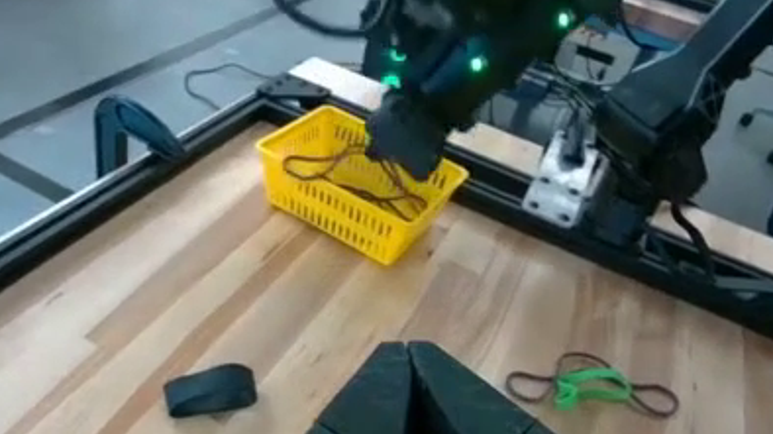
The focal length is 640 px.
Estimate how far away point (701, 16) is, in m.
1.390
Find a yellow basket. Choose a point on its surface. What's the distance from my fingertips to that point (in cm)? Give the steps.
Where the fingertips would meet: pixel (412, 374), depth ≈ 11.0 cm
Yellow basket: pixel (338, 211), depth ≈ 51.3 cm
Ahead = object depth − fingertip depth = 51.3 − 11.0 = 40.3 cm
Right of the fingertips ≈ -2.2 cm
Down from the fingertips ≈ -6.1 cm
Distance = √(ahead² + right² + down²) = √(40.3² + (-2.2)² + (-6.1)²) = 40.8 cm
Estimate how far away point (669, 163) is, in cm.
50.1
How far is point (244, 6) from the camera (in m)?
3.335
